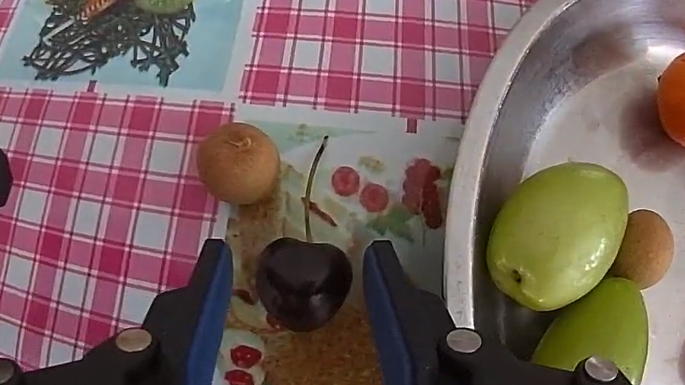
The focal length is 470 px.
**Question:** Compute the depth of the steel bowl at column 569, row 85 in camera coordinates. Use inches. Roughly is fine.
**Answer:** 6 inches.

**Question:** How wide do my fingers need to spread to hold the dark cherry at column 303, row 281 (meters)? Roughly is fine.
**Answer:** 0.03 meters.

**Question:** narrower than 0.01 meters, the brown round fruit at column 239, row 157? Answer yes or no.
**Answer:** No.

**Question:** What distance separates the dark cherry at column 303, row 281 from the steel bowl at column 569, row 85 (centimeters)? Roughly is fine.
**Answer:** 12 centimeters.

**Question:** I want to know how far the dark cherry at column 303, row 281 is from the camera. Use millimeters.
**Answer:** 125 millimeters.

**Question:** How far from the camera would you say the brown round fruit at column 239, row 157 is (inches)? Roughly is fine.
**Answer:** 5 inches.

